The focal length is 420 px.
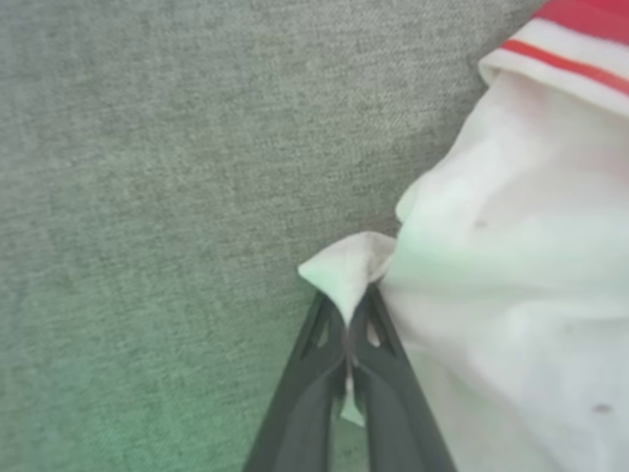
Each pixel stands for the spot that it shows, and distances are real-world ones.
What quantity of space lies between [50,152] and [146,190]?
0.022m

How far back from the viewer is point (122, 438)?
9.8cm

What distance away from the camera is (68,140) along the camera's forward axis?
0.093m

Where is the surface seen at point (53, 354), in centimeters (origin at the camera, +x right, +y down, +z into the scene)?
(-5.7, 2.6, 9.7)

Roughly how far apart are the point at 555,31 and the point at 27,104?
115 millimetres

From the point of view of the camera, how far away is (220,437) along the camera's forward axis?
9.8cm

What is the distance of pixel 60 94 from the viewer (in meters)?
0.092

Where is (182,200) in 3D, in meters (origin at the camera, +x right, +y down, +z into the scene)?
(-0.028, -0.008, 0.093)

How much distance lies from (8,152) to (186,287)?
47 mm

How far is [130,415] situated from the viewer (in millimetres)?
98

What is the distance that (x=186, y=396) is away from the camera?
0.097 m

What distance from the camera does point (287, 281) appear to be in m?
0.095

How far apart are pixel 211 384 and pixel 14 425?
0.044m

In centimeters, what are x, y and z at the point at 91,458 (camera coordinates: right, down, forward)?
(-5.0, 5.0, 9.9)

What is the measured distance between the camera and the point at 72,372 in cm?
9.7

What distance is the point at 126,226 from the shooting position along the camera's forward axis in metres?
0.094

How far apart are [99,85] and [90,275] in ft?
0.134

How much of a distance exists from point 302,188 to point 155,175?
0.031 m
